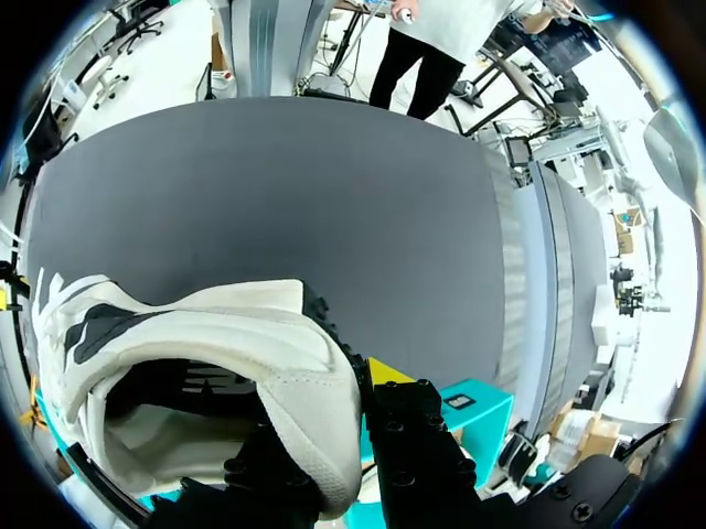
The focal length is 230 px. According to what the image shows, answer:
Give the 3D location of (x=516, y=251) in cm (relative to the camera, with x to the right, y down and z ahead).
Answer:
(48.9, -5.5, 56.3)

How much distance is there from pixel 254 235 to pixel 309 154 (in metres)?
0.186

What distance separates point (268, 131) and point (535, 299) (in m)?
1.102

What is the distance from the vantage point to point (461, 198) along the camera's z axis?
50.4cm

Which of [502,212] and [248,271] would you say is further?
[502,212]

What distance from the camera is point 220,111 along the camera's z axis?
0.350 metres

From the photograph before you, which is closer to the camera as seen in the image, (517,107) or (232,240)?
(232,240)

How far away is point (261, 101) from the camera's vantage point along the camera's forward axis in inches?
14.86

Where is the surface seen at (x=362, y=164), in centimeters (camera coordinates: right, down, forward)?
(2.2, -21.2, 43.3)

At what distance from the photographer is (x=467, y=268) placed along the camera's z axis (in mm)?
491

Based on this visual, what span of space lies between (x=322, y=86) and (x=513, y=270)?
1.145 meters

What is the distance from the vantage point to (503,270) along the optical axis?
534mm

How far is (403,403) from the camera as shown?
0.255 ft

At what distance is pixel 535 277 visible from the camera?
0.769 metres

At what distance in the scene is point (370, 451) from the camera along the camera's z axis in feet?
0.882

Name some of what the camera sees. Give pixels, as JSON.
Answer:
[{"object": "sneaker", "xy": [222, 364]}]

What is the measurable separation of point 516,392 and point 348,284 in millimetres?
1054

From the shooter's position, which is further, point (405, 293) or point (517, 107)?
point (517, 107)
